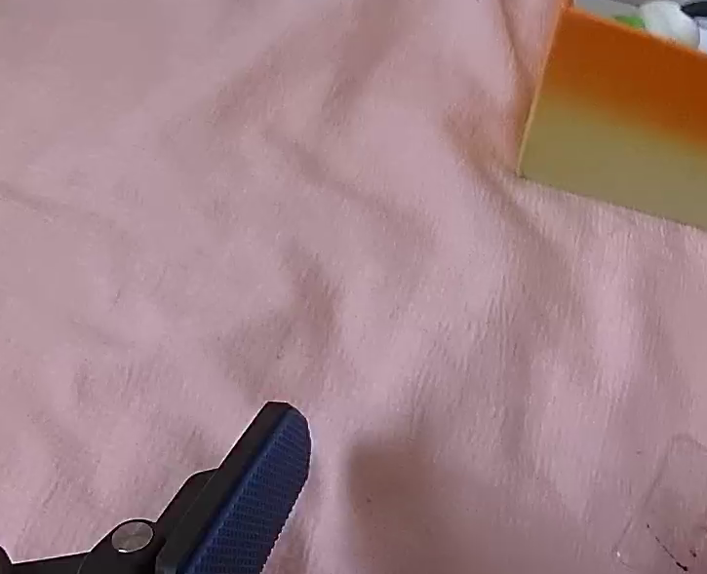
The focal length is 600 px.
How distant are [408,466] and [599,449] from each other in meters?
0.048

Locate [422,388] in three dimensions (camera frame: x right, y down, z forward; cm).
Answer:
(1.7, 2.5, 14.7)

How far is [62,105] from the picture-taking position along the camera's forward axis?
20.0 cm

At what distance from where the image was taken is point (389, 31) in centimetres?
21.1

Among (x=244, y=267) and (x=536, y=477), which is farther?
(x=244, y=267)

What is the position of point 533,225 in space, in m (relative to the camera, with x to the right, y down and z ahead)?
(0.052, -0.018, 0.169)

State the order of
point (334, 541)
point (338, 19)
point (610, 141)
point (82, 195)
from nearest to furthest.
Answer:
point (334, 541), point (610, 141), point (82, 195), point (338, 19)

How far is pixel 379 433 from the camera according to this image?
0.142m

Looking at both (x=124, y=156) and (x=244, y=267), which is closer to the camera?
(x=244, y=267)

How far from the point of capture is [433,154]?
0.181 metres

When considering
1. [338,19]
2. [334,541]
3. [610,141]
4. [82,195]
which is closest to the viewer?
[334,541]

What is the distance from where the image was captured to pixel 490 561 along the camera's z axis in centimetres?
12.6

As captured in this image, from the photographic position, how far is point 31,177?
18.3 centimetres

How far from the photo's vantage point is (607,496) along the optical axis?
13.1 centimetres

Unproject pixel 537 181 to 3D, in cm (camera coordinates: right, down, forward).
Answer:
(5.6, -3.3, 17.6)

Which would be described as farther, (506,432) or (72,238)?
(72,238)

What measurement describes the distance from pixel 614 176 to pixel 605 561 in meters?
0.109

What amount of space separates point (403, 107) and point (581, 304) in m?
0.087

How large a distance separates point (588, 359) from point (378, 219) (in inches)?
2.75

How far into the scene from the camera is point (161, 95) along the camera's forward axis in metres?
0.197

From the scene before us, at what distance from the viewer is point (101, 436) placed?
0.457ft

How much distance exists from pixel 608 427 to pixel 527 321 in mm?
36

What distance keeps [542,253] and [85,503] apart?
14.0 cm
